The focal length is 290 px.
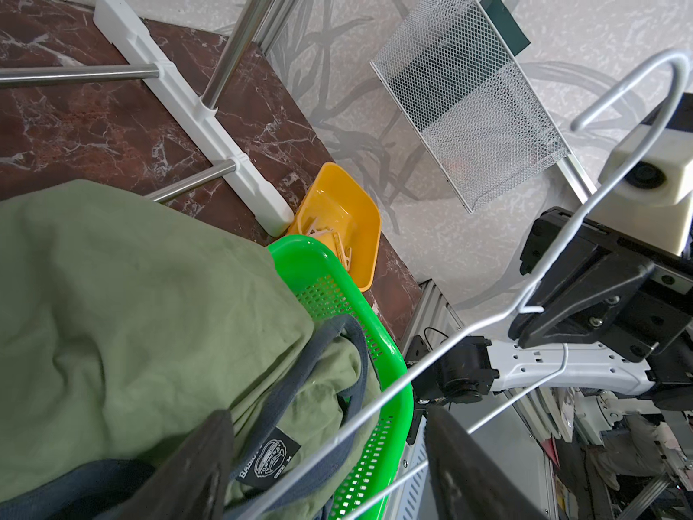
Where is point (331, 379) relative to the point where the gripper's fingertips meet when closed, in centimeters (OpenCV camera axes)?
(-0.8, 4.5, 15.2)

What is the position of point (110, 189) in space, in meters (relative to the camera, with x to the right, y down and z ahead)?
(-0.222, -0.062, 0.259)

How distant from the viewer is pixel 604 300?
0.660 ft

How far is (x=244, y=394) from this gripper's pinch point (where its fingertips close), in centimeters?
14.8

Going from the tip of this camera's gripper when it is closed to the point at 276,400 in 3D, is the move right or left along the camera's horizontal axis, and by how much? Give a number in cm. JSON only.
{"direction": "left", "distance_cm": 4.6}

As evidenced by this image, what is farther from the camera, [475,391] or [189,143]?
[475,391]

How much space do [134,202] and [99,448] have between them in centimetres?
19.2

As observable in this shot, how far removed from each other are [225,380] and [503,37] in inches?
25.84

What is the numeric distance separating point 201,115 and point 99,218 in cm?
24.1

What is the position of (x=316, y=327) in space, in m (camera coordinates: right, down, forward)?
(-0.030, 0.061, 0.283)

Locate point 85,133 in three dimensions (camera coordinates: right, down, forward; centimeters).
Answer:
(-30.9, -14.0, 32.5)

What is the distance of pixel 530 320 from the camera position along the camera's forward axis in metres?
0.196

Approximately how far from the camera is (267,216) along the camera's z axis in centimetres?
44.6

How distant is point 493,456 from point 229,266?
0.697 meters

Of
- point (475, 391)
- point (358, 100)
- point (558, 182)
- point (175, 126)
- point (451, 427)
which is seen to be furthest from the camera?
point (358, 100)

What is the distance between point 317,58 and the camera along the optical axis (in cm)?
71.2

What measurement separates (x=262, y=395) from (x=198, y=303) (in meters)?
0.082

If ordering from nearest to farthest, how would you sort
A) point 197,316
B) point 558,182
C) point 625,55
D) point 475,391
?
point 197,316 < point 475,391 < point 625,55 < point 558,182

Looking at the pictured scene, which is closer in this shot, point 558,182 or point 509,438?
point 558,182

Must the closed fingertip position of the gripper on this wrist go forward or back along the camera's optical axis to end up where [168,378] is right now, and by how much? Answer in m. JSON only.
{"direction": "forward", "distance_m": 0.088}

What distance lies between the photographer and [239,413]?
0.680 feet

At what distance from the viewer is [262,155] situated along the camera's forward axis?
1.751 feet

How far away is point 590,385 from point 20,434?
0.607 m

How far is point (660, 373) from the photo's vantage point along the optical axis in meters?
0.408

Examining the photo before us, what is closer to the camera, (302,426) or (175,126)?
(302,426)

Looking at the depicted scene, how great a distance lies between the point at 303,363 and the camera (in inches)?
9.44

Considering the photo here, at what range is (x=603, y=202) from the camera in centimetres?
20.0
